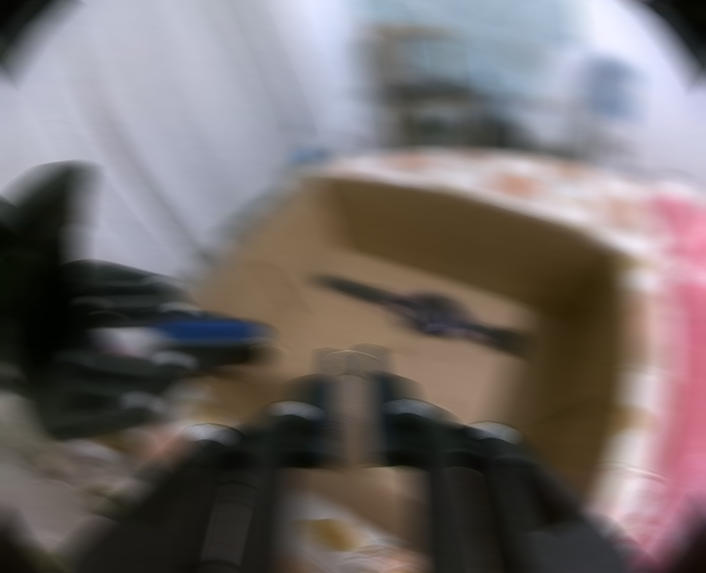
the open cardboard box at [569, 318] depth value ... 7.9in
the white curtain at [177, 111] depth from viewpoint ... 32.4in
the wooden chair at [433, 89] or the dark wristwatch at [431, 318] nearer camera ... the dark wristwatch
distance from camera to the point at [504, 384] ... 7.9in
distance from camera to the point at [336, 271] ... 13.0in
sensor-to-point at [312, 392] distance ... 3.7in
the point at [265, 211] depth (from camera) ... 53.9in
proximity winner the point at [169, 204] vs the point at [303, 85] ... the point at [169, 204]
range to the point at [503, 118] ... 42.3in
